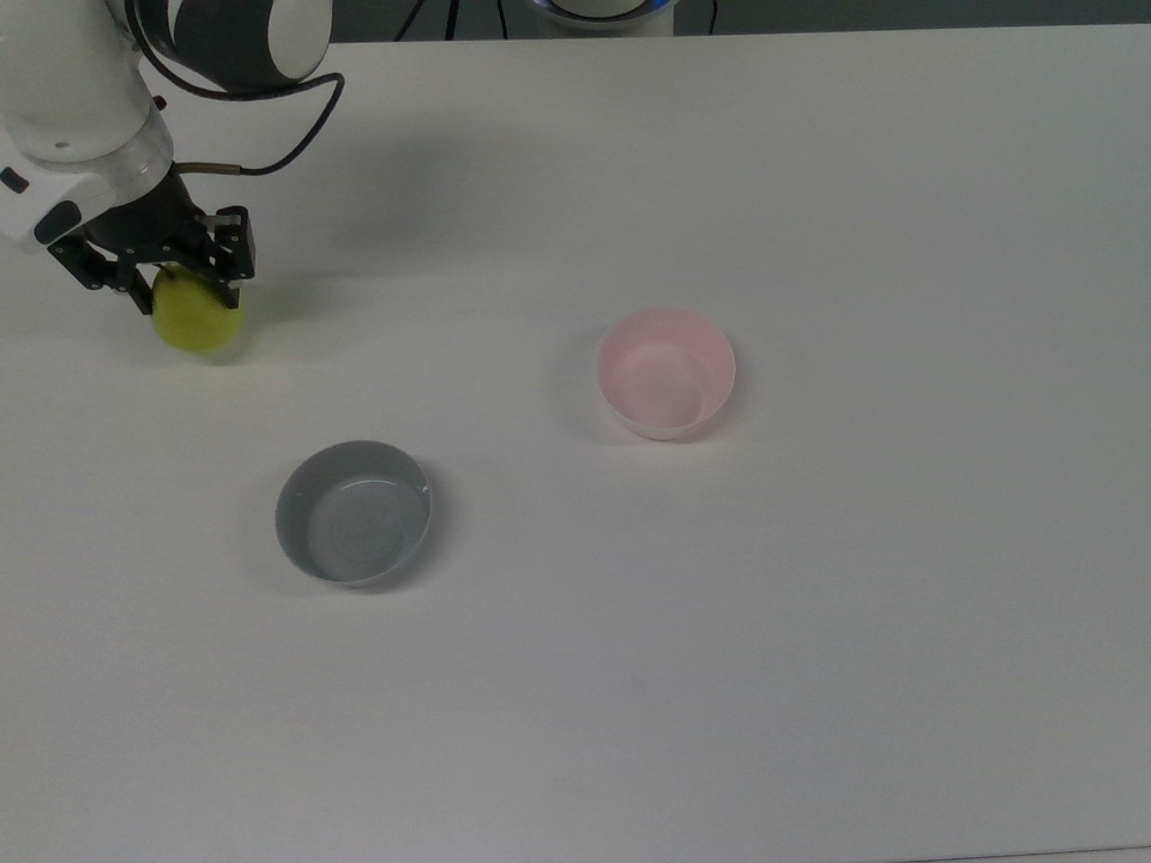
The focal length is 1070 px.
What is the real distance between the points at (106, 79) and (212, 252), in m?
0.22
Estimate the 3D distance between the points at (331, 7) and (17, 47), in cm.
17.6
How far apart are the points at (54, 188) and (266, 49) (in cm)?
16.8
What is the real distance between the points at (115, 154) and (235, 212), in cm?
13.5
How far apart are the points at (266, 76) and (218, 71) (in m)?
0.03
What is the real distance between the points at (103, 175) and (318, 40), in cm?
16.4
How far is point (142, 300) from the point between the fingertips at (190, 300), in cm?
3.7
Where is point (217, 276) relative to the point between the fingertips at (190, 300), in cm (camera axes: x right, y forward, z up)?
4.3, -4.5, 1.3
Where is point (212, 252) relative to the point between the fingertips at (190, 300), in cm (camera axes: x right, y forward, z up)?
3.7, -4.0, 3.3
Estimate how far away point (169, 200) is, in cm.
74.6
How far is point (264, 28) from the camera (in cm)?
62.8
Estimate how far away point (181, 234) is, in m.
0.79
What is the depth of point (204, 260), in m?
0.82
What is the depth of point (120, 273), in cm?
81.4
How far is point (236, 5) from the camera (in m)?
0.62
